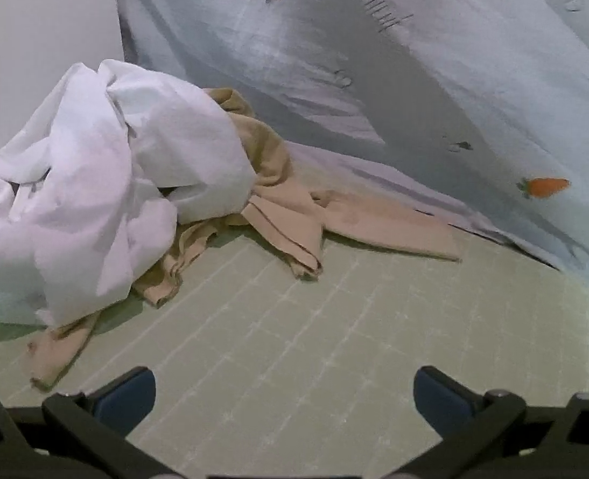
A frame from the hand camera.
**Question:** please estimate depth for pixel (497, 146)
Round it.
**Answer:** 18 in

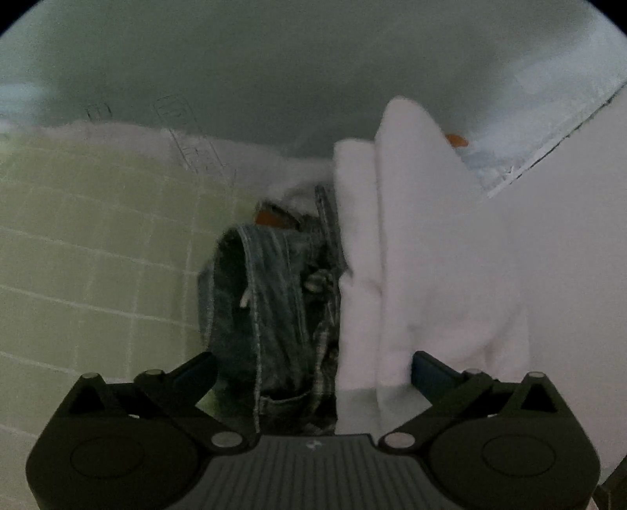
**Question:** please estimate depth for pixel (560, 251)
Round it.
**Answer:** 11 in

